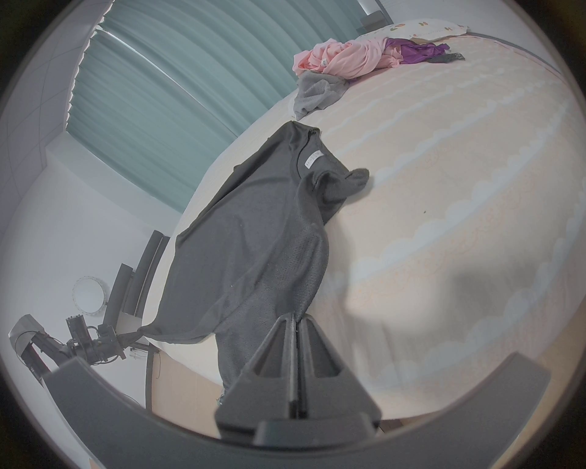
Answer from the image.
How much greater is the camera distance to the surface at (168,144) than to the surface at (320,239)? Measure in cm.
Answer: 126.9 cm.
closer one? the surface at (433,288) / the surface at (418,152)
Answer: The surface at (433,288) is closer to the camera.
Which one is closer to the lens, the surface at (268,227) or the surface at (309,235), in this image?
Answer: The surface at (309,235) sits closer.
